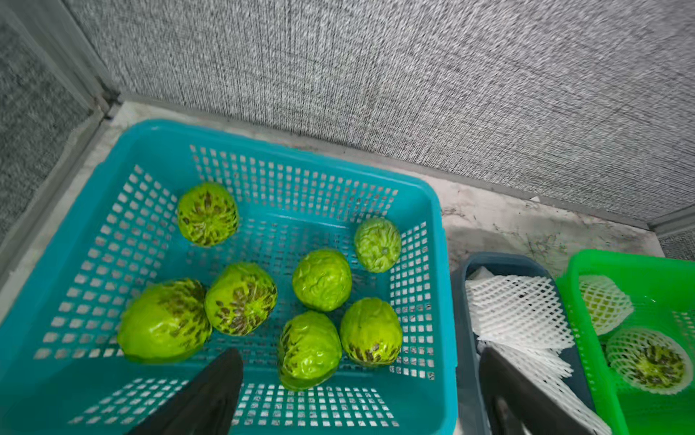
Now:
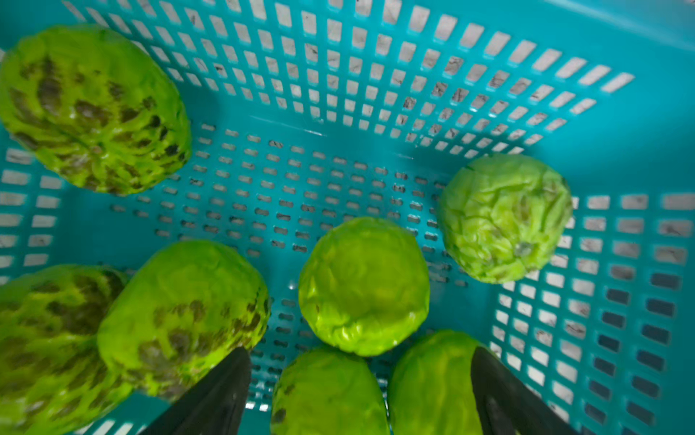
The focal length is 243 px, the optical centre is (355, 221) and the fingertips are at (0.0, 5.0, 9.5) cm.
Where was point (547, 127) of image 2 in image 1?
[386, 207]
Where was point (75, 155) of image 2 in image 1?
[201, 226]
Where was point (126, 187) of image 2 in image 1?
[211, 241]
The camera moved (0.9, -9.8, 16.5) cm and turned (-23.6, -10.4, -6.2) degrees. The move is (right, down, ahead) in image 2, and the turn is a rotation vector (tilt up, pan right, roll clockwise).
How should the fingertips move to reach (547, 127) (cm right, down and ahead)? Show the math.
In image 1: (386, 207)
Lens distortion: small
Without the rotation = (386, 207) rotated by (23.6, 10.4, 6.2) degrees = (447, 101)
Parallax in x = 447 − 547 = -100 px
Pixels from centre = 447 − 355 = 92 px
Depth = (focal length × move right − pixels from centre × move ahead) ÷ parallax = (243 × 0.9 − 92 × 16.5) ÷ (-100) = (218.7 − 1518) ÷ (-100) = -1299.3 ÷ (-100) = 13.0 cm
Right of the camera ≈ 10.3 cm
Down from the camera ≈ -4.8 cm
From the fingertips = (right, down, depth) − fingertips = (10.3, -4.8, 13.0) − (0.0, 5.0, 9.5) = (10.3, -9.8, 3.5) cm
Between the fingers? no
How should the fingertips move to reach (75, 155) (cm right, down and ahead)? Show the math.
In image 1: (201, 226)
Lens distortion: small
Without the rotation = (201, 226) rotated by (23.6, 10.4, 6.2) degrees = (253, 110)
Parallax in x = 253 − 75 = 178 px
Pixels from centre = 253 − 355 = -102 px
Depth = (focal length × move right − pixels from centre × move ahead) ÷ parallax = (243 × 0.9 − (-102) × 16.5) ÷ 178 = (218.7 − (-1683)) ÷ 178 = 1901.7 ÷ 178 = 10.7 cm
Right of the camera ≈ -12.4 cm
Down from the camera ≈ -2.7 cm
From the fingertips = (right, down, depth) − fingertips = (-12.4, -2.7, 10.7) − (0.0, 5.0, 9.5) = (-12.4, -7.7, 1.2) cm
Between the fingers? no
